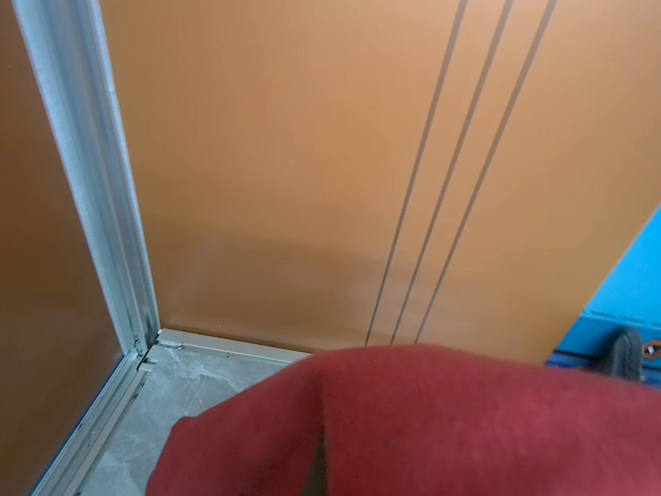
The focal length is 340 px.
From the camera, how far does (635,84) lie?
0.989 feet

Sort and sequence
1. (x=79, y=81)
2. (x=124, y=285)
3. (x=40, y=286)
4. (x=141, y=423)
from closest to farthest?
(x=79, y=81), (x=40, y=286), (x=141, y=423), (x=124, y=285)

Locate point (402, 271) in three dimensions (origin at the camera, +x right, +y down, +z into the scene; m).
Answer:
(0.096, 0.030, 0.452)

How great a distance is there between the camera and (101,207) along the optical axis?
41.0 cm

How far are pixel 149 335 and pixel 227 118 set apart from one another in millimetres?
344

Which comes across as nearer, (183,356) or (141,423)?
(141,423)

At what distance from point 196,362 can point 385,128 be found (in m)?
0.39

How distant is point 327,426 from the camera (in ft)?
0.26

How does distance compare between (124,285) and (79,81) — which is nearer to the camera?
(79,81)

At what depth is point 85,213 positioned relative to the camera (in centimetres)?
40.2

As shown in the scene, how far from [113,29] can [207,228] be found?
210 mm

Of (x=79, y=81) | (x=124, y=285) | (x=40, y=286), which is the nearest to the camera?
(x=79, y=81)

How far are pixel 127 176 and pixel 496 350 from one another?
550mm

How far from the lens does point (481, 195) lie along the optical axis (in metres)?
0.38

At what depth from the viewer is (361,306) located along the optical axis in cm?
49.4

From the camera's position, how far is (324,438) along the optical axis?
0.08 m

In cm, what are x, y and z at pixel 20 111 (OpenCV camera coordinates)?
(-26.4, -11.0, 31.2)

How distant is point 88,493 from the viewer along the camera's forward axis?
37.2 centimetres

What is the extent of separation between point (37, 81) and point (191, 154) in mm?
134

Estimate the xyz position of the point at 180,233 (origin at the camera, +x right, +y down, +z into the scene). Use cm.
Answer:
(-19.1, -1.7, 45.9)

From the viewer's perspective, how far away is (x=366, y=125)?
353 millimetres

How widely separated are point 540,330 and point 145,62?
578mm

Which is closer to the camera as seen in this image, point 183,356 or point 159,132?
point 159,132
